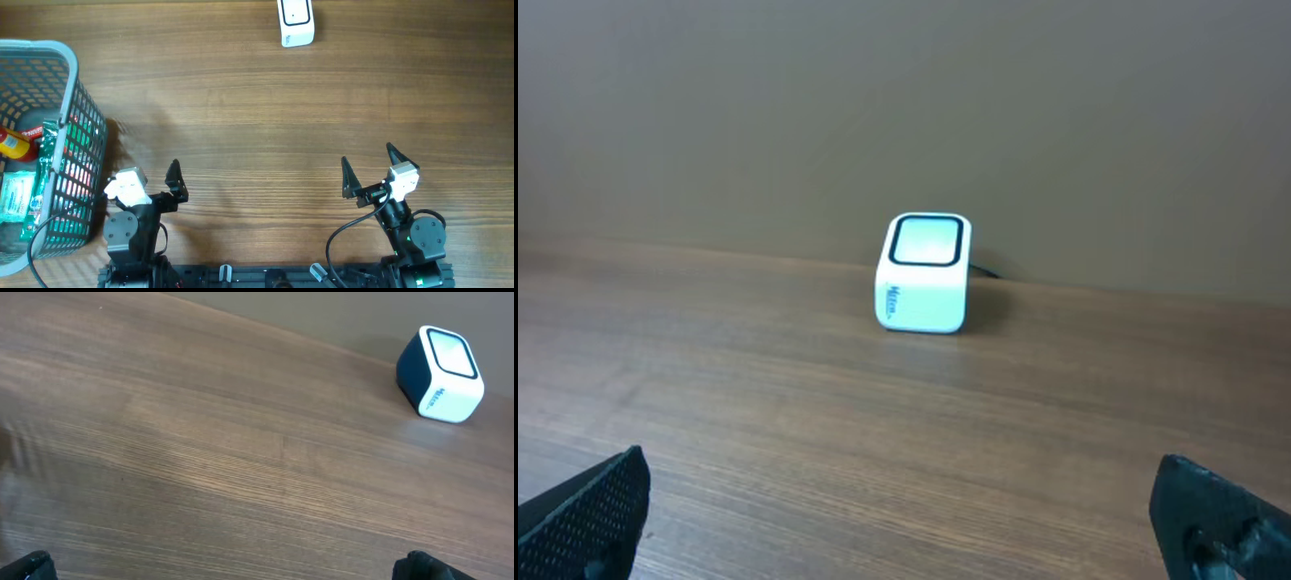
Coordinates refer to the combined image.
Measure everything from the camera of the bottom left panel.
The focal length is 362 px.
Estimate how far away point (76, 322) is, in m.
0.45
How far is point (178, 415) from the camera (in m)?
0.37
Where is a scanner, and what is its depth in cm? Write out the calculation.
Location: (441, 374)
Edges: (403, 349), (479, 403)
Span in the image = √((479 - 403)² + (403 - 349)²) = 93 px
Actual span ≈ 13.2 cm
Distance = focal length · actual span / span in the image = 362 · 13.2 / 93 = 51.4 cm
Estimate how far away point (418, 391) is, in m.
0.51
